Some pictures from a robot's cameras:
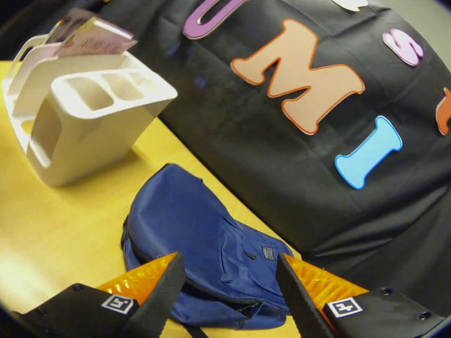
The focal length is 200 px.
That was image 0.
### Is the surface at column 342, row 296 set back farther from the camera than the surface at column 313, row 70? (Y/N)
N

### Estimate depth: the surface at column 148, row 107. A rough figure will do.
28 centimeters

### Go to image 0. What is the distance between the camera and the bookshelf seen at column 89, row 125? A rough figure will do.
18 centimeters

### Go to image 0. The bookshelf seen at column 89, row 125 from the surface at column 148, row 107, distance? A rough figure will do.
12 centimeters

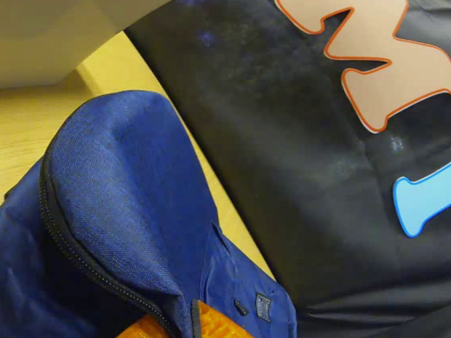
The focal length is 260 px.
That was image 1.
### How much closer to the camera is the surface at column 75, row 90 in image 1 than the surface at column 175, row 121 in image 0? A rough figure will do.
41 centimeters

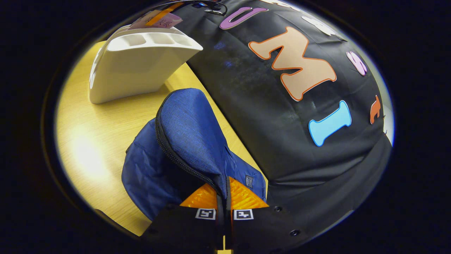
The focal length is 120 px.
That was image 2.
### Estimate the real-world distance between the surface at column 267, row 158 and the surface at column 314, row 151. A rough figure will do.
29 centimeters

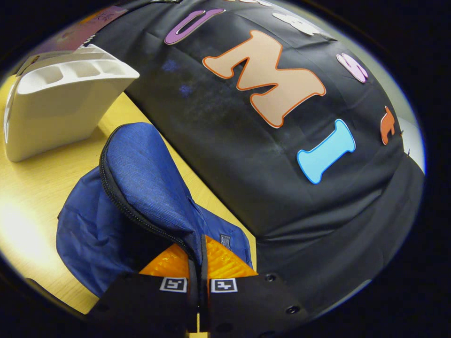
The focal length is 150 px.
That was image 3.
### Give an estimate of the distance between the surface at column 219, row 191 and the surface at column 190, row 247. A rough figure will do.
51 centimeters

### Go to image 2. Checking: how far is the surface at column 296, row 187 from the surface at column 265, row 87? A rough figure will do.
73 centimeters

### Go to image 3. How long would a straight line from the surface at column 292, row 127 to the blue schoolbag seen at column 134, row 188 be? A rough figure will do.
52 centimeters

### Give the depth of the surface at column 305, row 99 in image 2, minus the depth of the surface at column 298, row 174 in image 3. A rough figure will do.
-14 centimeters

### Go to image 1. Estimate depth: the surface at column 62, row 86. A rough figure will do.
25 centimeters

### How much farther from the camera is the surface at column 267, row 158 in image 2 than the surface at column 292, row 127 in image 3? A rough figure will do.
11 centimeters

